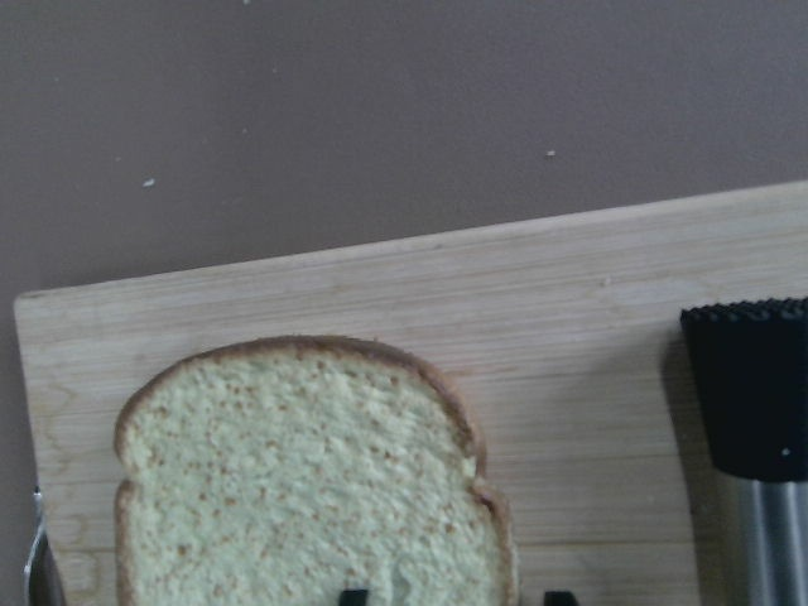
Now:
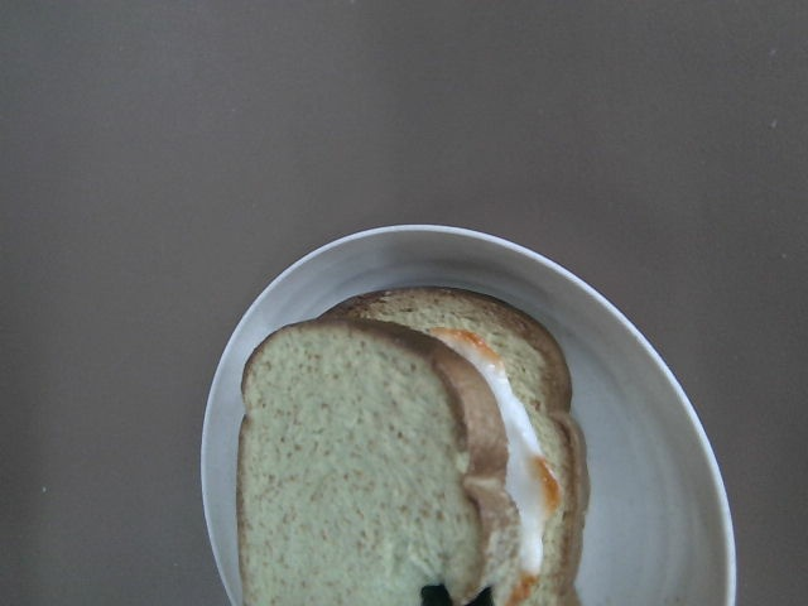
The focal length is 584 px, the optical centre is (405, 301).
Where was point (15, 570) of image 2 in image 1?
out of view
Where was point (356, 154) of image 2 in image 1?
out of view
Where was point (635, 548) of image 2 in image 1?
out of view
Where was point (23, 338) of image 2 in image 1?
out of view
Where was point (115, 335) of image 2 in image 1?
out of view
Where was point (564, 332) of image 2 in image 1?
out of view
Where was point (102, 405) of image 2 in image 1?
out of view
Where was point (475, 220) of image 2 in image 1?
out of view
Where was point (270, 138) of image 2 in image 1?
out of view
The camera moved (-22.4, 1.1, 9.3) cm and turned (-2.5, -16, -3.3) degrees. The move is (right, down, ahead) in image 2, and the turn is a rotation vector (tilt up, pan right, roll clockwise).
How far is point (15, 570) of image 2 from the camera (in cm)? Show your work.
Match in image 1: out of view, so can't triangulate
Depth by eye ≈ 38.7 cm
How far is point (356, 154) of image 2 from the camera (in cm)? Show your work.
Match in image 1: out of view, so can't triangulate
Depth by eye ≈ 24.0 cm
